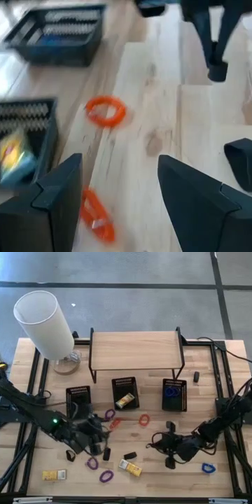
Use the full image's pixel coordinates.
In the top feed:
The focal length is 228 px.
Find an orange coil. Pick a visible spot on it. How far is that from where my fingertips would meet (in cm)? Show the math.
Where the fingertips would meet: pixel (119, 167), depth ≈ 11.0 cm
Orange coil: pixel (97, 210), depth ≈ 22.1 cm
Forward = object depth - fingertip depth = 22.1 - 11.0 = 11.1 cm
Right of the fingertips ≈ -1.1 cm
Down from the fingertips ≈ 6.2 cm
Total distance = √(forward² + right² + down²) = √(11.1² + (-1.1)² + 6.2²) = 12.8 cm
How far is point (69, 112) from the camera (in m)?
0.322
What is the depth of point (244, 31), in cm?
35.0
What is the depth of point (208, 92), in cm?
29.4
